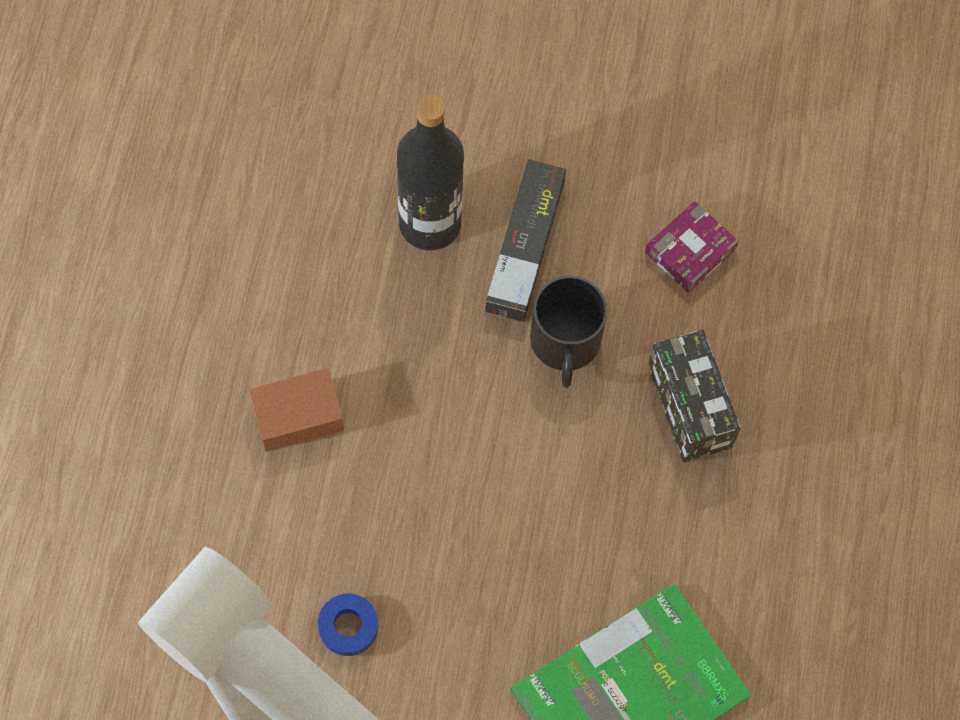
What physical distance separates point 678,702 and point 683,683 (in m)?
0.022

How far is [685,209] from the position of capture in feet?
8.458

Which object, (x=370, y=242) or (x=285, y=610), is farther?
(x=370, y=242)

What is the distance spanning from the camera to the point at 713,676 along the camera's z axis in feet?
7.852

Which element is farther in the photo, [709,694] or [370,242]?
[370,242]

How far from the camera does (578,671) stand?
7.846 ft

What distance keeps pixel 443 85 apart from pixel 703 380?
0.517 metres

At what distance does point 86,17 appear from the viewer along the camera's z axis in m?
2.680

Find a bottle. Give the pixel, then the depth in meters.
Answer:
(430,179), 2.400 meters

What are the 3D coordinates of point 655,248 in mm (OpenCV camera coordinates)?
(210, -133, 2559)

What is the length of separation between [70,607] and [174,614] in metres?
0.854

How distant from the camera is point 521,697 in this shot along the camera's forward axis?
2.380 m

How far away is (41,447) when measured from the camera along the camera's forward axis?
2.481m

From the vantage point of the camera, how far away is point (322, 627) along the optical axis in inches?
94.30

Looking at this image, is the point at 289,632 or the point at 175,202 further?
the point at 175,202

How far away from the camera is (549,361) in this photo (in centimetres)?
251.6

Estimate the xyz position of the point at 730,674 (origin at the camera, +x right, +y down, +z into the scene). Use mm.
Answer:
(280, 352, 2394)

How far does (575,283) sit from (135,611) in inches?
24.74
